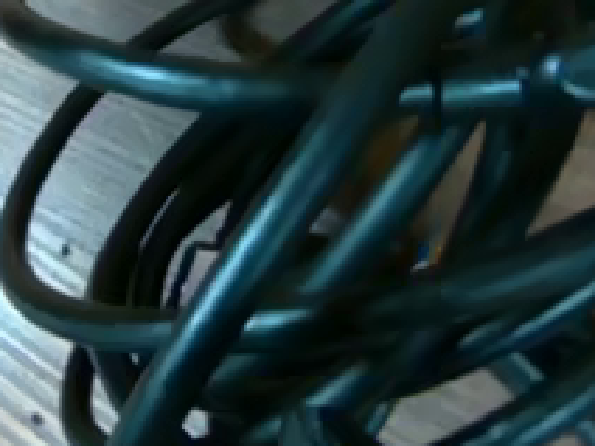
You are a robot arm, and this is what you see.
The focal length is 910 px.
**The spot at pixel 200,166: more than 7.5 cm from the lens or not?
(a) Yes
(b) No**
(a)

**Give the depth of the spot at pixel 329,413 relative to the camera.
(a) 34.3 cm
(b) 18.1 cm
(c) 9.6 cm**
(c)

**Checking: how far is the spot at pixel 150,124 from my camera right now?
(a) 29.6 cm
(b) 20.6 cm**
(b)

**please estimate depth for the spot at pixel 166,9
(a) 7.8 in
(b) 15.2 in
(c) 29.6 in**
(a)

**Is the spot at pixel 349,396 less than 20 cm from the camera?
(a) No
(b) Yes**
(b)

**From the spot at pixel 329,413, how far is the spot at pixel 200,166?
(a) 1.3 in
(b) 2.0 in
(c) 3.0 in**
(c)

